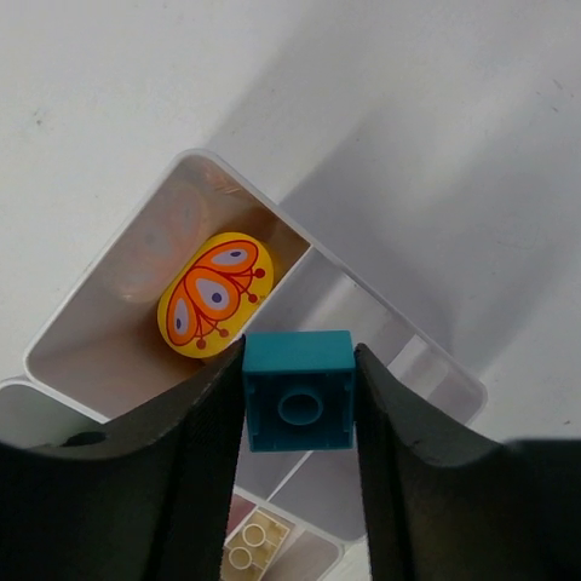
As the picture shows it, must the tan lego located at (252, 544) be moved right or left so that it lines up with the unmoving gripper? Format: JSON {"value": "right"}
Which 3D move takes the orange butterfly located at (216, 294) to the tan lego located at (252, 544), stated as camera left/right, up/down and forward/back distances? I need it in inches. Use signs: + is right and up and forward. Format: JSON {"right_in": 0.4, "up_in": -5.6, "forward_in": 2.0}
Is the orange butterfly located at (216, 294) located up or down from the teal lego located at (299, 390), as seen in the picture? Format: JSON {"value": "up"}
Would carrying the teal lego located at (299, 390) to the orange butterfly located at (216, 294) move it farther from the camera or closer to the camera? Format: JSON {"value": "farther"}
